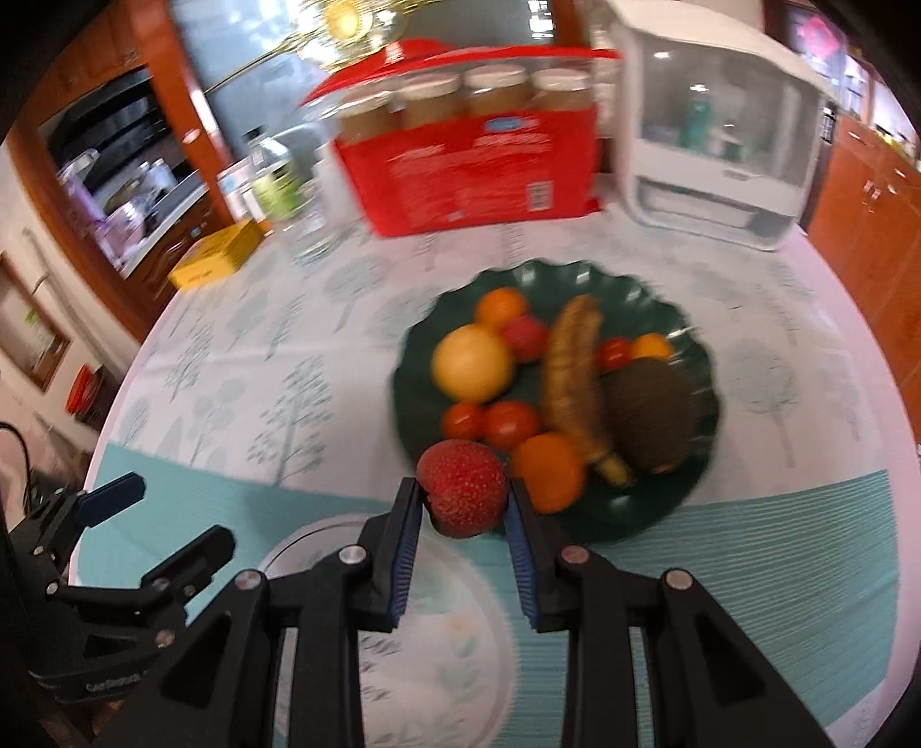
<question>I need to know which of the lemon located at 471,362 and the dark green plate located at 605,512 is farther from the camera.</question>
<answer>It's the lemon.</answer>
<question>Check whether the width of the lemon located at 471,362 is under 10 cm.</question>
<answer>Yes</answer>
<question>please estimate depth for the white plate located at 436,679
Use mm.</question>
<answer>The depth is 163 mm.</answer>
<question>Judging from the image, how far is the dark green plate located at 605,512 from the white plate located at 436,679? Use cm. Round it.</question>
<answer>About 15 cm, straight-line.</answer>
